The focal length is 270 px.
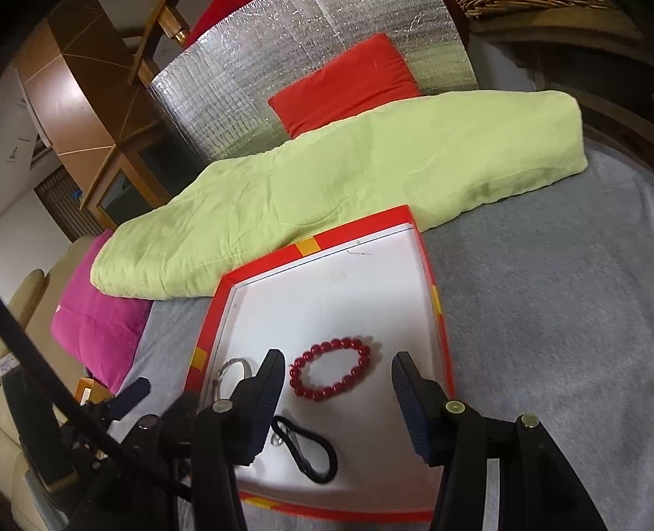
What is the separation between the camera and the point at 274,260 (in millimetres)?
326

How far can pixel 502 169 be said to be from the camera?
0.214m

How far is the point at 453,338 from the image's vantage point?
0.176 metres

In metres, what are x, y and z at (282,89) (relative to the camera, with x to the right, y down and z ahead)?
(-0.143, -0.556, 0.689)

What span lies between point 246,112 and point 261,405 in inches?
35.91

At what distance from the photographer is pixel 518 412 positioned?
4.47 inches

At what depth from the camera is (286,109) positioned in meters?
0.694

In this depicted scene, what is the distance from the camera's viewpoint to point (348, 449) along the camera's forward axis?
0.148m

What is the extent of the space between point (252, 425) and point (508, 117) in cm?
33.5

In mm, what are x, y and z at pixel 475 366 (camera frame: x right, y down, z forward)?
(102, 68, 152)

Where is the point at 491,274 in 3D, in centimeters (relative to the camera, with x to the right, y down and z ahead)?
(14.0, 0.6, 19.5)

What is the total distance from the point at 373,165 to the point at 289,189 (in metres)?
0.108

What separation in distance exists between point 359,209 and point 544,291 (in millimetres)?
209

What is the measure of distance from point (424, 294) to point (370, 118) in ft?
0.886

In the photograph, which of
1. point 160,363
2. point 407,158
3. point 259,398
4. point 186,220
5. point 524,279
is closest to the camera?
point 259,398

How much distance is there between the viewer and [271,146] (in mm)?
842

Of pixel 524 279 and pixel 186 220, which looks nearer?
pixel 524 279

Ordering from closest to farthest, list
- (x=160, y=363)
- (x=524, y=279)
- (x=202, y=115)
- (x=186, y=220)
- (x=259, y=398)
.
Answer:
(x=259, y=398) → (x=524, y=279) → (x=160, y=363) → (x=186, y=220) → (x=202, y=115)

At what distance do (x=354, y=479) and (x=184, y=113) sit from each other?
1054mm

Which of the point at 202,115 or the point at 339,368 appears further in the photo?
the point at 202,115

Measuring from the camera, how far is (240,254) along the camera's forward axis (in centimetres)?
33.4

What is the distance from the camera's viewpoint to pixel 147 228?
44.3cm
